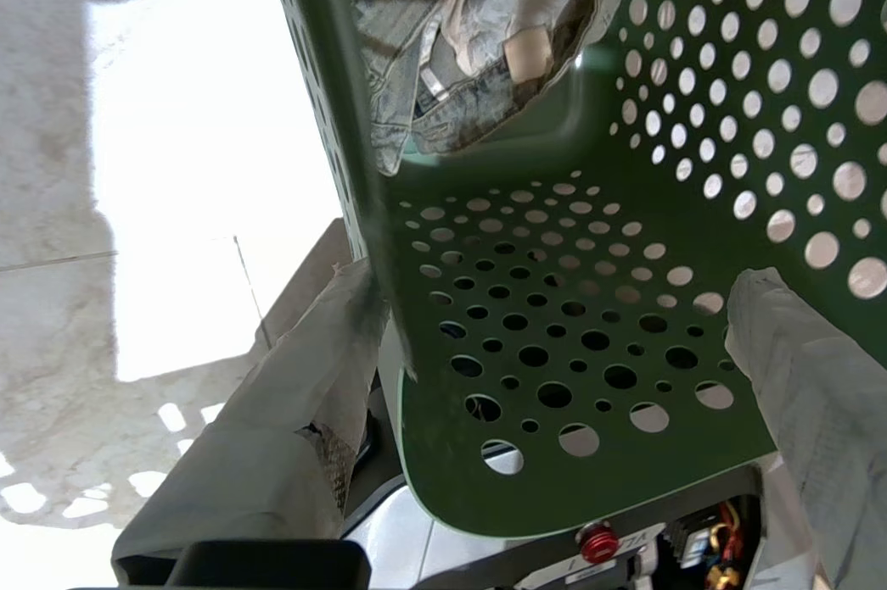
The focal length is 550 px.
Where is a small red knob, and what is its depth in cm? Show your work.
Pixel: (599, 543)
Opposite edges: (580, 551), (616, 533)
Size in pixels = sqrt((616 - 580)^2 + (551 - 533)^2) = 40 px
Real size: about 2.7 cm
Distance from the camera = focal length * real size / size in pixels = 550 * 2.7 / 40 = 37.1 cm
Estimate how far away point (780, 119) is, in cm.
25.3
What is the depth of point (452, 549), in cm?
35.3
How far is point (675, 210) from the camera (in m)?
0.32
